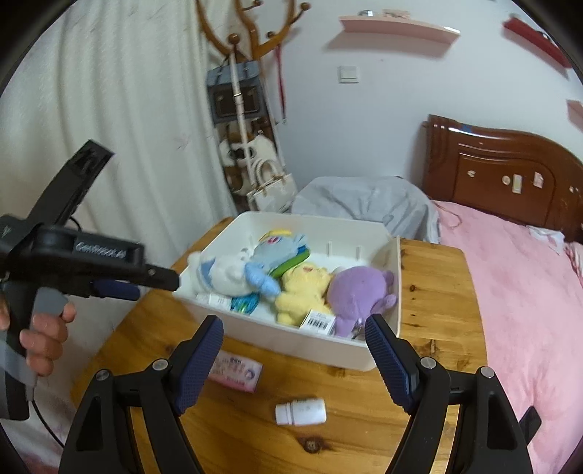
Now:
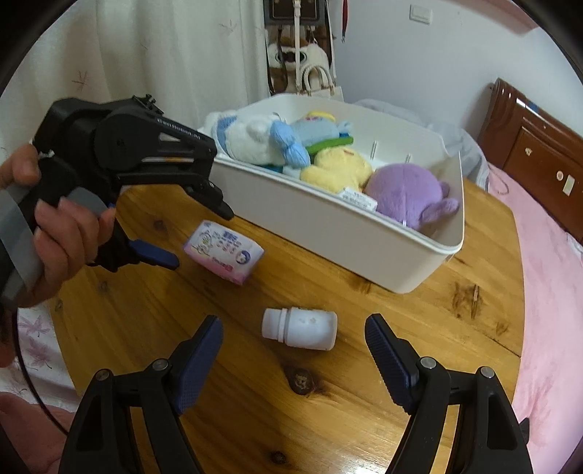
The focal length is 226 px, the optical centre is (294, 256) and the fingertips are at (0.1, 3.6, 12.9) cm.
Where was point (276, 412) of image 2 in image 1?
[297, 467]
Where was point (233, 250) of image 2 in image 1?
[241, 370]
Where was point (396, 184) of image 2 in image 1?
[348, 292]
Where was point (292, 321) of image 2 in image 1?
[295, 409]
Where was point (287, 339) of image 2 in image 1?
[294, 421]
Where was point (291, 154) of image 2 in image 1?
[265, 289]
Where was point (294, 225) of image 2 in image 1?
[279, 345]
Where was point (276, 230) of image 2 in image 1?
[266, 347]
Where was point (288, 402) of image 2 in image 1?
[305, 460]
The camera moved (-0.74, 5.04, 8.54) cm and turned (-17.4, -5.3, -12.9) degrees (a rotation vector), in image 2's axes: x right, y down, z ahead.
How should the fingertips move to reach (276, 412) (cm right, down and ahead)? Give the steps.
Match in image 1: (297, 467)
Lens distortion: too large to triangulate
Depth ≈ 14.3 cm
Right of the camera ≈ -1.4 cm
Down from the camera ≈ 12.0 cm
Offset = (right, down, depth) − fingertips = (-1.4, 12.0, 14.3) − (0.1, 3.6, 12.9) = (-1.5, 8.4, 1.4) cm
If I closed now, would that point be between the fingertips? no
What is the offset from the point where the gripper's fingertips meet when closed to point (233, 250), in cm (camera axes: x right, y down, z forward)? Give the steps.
Match in image 1: (241, 370)
Lens distortion: too large to triangulate
Depth ≈ 19.9 cm
Right of the camera ≈ -5.6 cm
Down from the camera ≈ -0.5 cm
Offset = (right, down, depth) − fingertips = (-5.6, -0.5, 19.9) − (0.1, 3.6, 12.9) = (-5.7, -4.1, 7.0) cm
If I closed now, would that point be between the fingertips? no
